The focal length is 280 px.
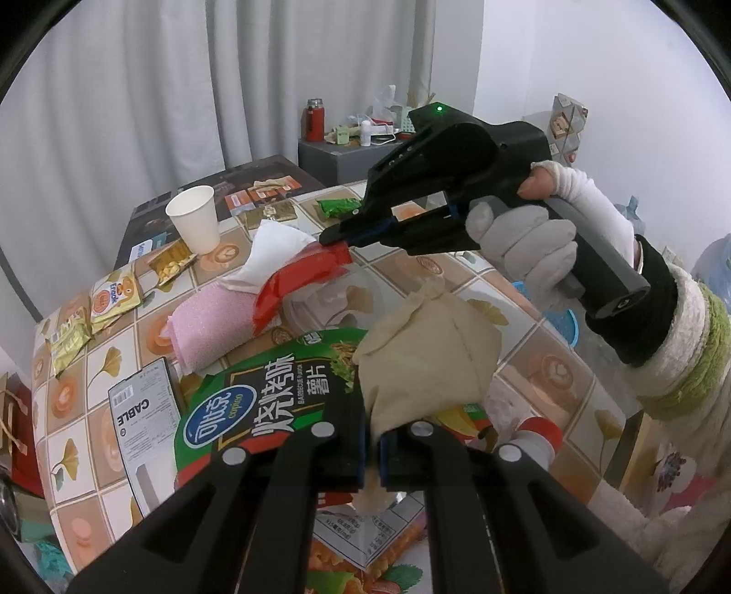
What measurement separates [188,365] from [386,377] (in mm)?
211

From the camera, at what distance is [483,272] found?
13.25 inches

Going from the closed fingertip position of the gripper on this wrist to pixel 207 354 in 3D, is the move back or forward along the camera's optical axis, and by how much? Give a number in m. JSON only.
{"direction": "forward", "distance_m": 0.103}

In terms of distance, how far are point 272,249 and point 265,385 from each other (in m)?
0.197

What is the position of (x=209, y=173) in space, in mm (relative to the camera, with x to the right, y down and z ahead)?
(-532, -454, 779)

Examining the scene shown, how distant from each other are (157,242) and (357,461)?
2.113 feet

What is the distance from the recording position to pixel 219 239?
0.375m

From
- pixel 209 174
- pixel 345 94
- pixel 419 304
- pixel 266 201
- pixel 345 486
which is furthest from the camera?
pixel 345 94

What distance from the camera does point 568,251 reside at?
0.354 feet

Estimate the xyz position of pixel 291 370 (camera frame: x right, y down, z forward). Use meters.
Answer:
(-0.044, 0.039, 0.164)

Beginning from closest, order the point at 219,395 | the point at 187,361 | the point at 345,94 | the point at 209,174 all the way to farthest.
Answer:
1. the point at 219,395
2. the point at 187,361
3. the point at 209,174
4. the point at 345,94

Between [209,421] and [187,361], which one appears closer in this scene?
[209,421]

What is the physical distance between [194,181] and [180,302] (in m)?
0.718

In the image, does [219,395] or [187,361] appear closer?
[219,395]

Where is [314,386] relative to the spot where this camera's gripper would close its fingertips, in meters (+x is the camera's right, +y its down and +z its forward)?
(-0.028, 0.009, 0.019)

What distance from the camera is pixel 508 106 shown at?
3.514 ft

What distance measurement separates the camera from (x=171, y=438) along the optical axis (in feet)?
0.539

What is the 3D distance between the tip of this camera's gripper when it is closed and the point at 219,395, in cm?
9.7

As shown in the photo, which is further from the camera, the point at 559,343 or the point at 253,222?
the point at 253,222

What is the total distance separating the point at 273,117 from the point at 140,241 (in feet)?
2.277

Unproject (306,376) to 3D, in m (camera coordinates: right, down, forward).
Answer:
(-0.034, 0.040, 0.158)

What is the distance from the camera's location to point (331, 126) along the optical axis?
106.1 cm

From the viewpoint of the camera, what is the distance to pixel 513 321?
0.281 metres

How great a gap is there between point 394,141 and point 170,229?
877mm

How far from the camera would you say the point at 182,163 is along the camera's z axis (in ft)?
2.314

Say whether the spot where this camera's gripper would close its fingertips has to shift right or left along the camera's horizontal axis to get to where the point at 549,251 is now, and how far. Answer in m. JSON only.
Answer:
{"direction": "right", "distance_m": 0.090}

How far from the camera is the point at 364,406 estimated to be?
0.096 meters
